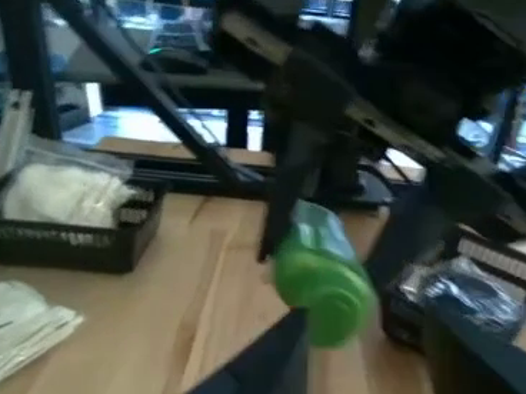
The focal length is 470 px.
> Teleop check — nudging the hand 0.43m forward, would it still be short of the black basket located at (17, 243)? Write 1 for yes and 0 for no.
0
> camera to the bright green bottle distance pls
A rough figure will do. Reply in plain English.
The bright green bottle sits 0.15m from the camera.
> Find the left/right offset of the black basket located at (17, 243) relative to the tips of the gripper. A rough figure will do. Reply in plain English.
The horizontal offset in the image from the tool tip to the black basket located at (17, 243) is 0.28m left.
